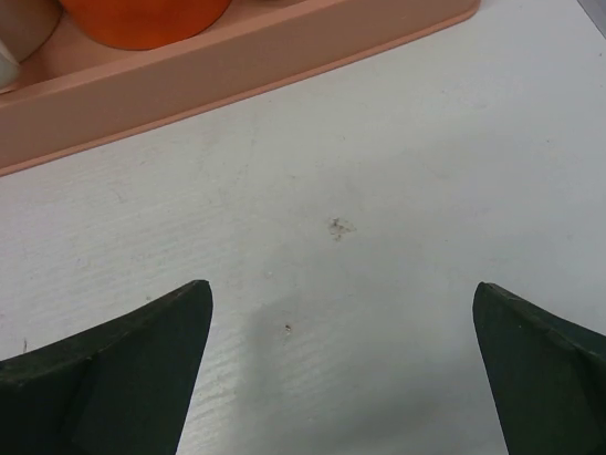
Query: Horizontally, is the gripper to the left or right of the pink tray at pixel 86,94 in the frame?
Result: Right
Query: Looking through the camera, how would the pink tray at pixel 86,94 have to move, left/right, up/down and forward/back, to end up at the orange mug at pixel 126,11?
Result: Right 0.6 inches; up 1.6 inches; forward 0.2 inches
